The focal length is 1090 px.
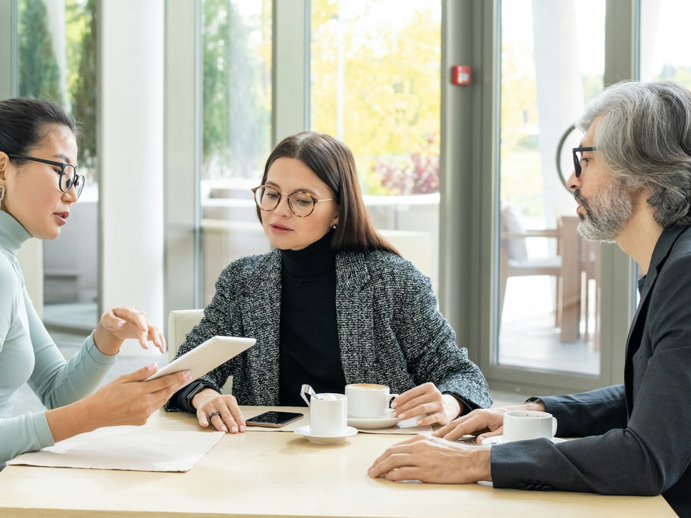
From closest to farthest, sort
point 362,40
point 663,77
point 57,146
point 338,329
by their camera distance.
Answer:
1. point 57,146
2. point 338,329
3. point 663,77
4. point 362,40

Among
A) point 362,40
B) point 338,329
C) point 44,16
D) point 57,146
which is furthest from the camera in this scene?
point 44,16

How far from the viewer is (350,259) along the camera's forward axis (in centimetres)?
257

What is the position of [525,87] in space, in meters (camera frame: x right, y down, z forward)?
(0.95, -0.90, 5.76)

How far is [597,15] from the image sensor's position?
546 centimetres

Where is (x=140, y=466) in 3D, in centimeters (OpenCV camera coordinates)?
(-33, 33, 172)

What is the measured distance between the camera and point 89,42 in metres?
7.62

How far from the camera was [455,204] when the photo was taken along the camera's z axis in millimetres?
5867

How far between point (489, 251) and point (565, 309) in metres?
0.50

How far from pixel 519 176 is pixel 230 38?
220 cm

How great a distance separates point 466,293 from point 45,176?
4.18 m

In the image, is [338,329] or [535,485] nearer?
[535,485]

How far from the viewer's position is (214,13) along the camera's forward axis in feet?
22.8

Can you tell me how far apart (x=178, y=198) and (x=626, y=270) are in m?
2.99

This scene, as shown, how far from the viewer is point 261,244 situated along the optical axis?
6858mm

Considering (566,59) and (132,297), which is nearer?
(566,59)

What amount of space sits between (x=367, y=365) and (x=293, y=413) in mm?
308

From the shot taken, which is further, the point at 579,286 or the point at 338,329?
the point at 579,286

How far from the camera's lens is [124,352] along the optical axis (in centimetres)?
687

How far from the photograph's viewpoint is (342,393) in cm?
242

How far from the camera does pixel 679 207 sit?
5.95 feet

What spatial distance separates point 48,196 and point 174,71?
5089 millimetres

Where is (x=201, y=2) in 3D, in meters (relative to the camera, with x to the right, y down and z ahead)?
(-0.94, -1.68, 7.00)
